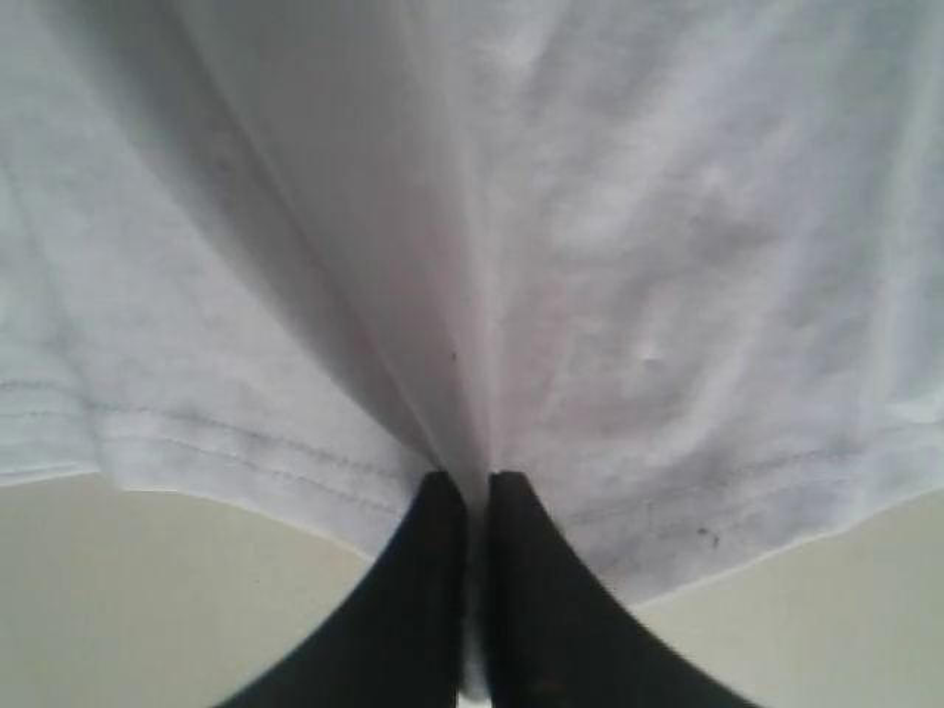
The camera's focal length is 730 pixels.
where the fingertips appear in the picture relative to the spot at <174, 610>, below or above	above
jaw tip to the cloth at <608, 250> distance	6.7 cm
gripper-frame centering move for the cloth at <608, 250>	2.8 cm right; 3.5 cm up
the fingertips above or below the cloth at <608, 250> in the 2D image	below
